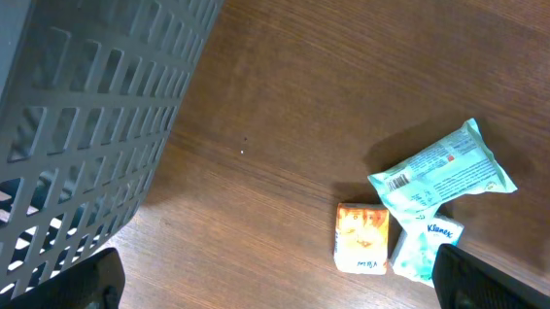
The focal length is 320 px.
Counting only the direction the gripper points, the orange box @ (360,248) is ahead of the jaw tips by 7.7 in.
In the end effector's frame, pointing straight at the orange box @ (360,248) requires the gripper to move down.
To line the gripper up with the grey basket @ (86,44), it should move 4.0 in left and 2.0 in up.
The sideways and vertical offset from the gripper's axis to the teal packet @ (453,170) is 6.9 in right and 3.3 in down.
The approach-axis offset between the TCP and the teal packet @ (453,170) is 8.2 in.
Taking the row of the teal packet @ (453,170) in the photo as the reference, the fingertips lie below it.
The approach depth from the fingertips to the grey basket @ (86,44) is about 4.1 in.
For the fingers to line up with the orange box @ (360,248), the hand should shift 3.4 in right.
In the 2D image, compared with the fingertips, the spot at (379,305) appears lower.
